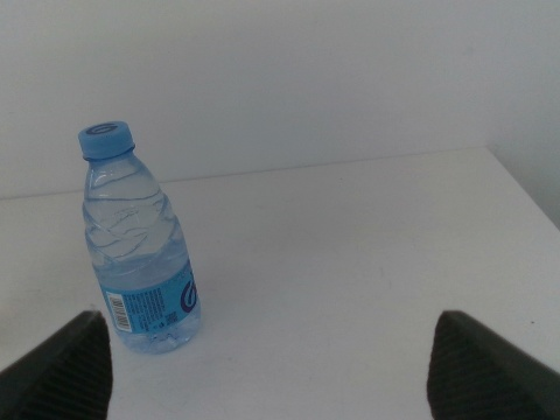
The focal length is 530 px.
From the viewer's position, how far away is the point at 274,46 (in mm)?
574

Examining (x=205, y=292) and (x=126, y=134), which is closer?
(x=126, y=134)

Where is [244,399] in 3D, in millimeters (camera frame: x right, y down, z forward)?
(-23, 121, 338)

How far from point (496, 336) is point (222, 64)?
1.720ft

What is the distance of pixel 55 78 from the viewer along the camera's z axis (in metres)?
0.591

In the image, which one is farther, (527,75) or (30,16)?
(527,75)

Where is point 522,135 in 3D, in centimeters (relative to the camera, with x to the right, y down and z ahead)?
(27.7, -8.5, 63.1)

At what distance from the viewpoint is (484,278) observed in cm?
42.9

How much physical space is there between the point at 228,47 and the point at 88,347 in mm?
518

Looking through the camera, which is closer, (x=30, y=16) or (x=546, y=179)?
(x=30, y=16)

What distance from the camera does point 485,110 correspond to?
61.5cm

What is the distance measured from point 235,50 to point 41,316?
337 mm

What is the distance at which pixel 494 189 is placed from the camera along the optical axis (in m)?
0.558

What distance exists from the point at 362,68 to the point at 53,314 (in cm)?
40.2

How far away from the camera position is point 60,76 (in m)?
0.590

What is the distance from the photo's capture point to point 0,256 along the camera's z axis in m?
0.529

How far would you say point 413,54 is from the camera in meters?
0.582

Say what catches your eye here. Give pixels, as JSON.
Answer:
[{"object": "water bottle", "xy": [137, 244]}]
